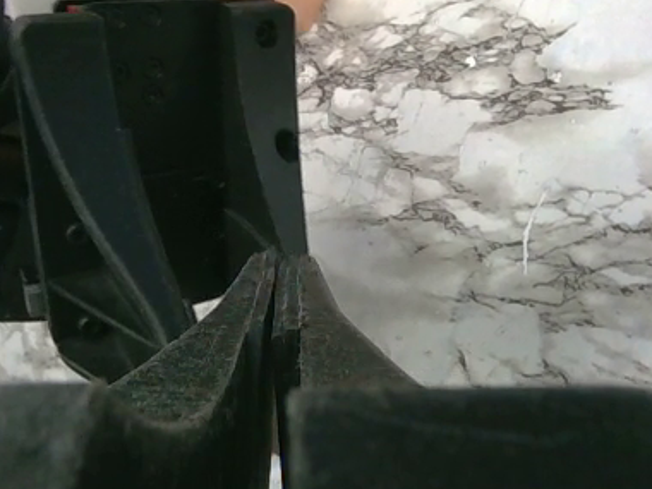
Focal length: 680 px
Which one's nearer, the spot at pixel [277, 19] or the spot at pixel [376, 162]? spot at pixel [277, 19]
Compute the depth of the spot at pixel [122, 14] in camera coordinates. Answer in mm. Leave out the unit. 175
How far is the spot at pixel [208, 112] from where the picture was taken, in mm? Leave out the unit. 195
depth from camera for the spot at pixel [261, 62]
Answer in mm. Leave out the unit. 187
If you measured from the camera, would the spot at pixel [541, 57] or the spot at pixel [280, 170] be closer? spot at pixel [280, 170]
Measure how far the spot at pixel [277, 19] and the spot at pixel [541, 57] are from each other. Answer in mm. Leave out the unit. 202
